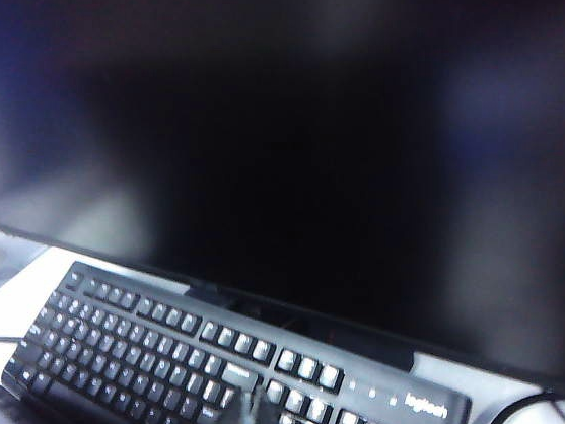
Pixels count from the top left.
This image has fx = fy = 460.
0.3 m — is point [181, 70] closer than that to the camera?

Yes.

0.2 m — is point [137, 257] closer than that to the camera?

No.

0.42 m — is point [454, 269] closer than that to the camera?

Yes.

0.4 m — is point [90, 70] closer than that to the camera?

Yes.

